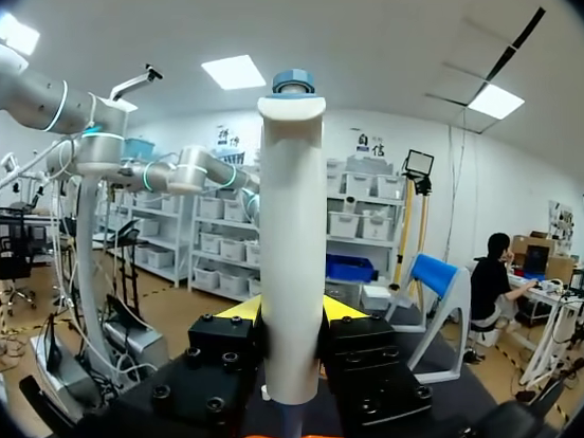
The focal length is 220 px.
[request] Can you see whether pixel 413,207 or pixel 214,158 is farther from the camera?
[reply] pixel 413,207
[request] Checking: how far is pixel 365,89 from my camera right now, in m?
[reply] approximately 2.16 m
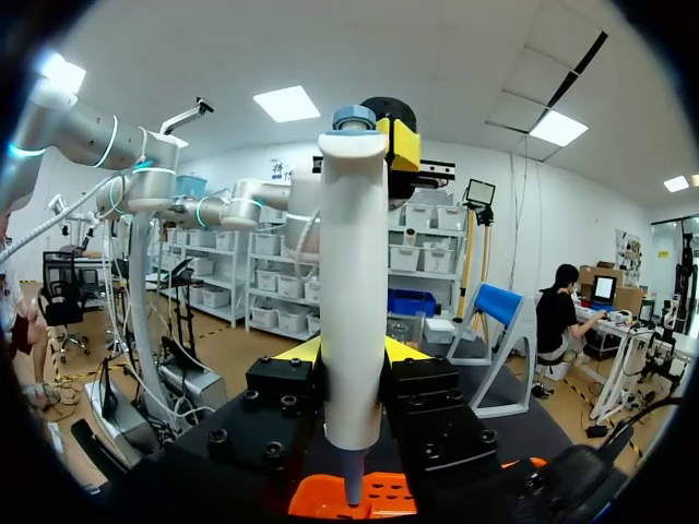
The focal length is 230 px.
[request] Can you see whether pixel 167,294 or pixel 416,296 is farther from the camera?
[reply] pixel 167,294
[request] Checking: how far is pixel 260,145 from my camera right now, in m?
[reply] approximately 3.14 m
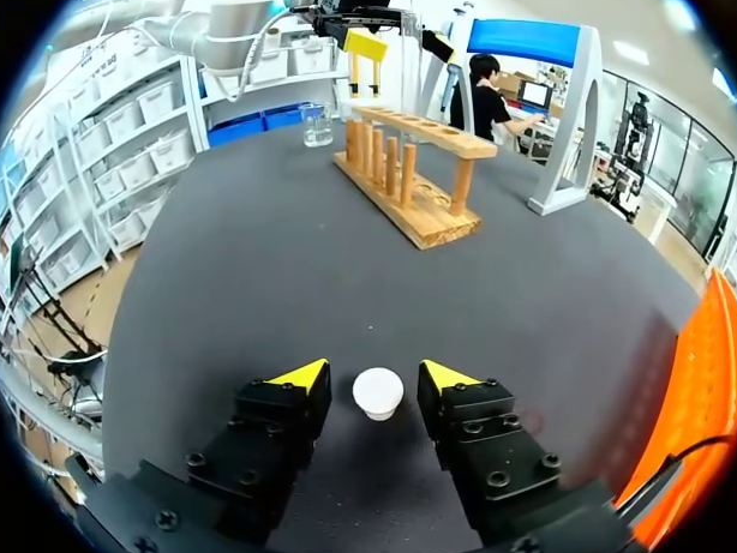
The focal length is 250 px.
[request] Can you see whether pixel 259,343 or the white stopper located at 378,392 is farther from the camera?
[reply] pixel 259,343
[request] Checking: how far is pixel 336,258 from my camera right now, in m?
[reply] approximately 0.20 m
